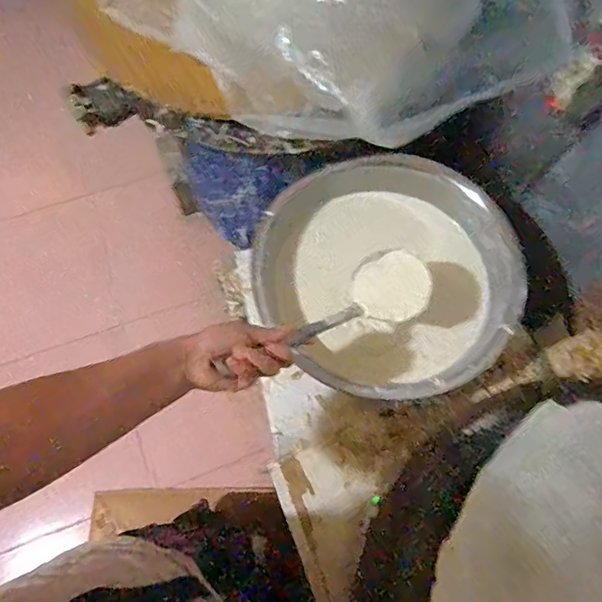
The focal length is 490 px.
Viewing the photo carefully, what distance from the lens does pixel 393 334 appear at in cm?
74.2

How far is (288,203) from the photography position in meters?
0.834

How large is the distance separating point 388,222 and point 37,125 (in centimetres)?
54.8

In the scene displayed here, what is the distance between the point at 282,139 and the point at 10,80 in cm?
35.6

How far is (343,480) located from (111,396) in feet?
1.420

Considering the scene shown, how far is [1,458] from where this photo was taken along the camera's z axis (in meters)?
0.380

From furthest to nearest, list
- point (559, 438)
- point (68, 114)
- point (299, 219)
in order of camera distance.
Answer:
point (299, 219) > point (68, 114) > point (559, 438)

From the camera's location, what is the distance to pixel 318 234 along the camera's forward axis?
84.4 cm

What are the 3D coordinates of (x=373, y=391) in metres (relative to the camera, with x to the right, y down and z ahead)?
(0.099, 0.124, 0.679)

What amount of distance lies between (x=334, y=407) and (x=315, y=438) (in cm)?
5.7

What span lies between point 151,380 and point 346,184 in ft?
1.650

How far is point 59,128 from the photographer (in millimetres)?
720

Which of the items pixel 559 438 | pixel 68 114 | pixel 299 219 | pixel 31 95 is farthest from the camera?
pixel 299 219

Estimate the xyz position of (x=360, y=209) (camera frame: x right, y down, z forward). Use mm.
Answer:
(100, -154, 833)

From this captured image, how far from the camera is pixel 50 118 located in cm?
70.6

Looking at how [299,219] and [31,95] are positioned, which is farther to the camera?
[299,219]

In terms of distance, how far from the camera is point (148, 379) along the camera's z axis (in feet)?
1.476

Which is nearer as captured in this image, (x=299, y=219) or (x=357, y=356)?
(x=357, y=356)

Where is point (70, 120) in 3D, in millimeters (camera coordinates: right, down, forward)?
(-338, -264, 725)

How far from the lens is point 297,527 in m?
0.698

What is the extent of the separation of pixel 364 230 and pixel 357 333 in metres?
0.195

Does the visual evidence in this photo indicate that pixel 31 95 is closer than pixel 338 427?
Yes

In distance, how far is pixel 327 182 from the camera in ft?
2.689
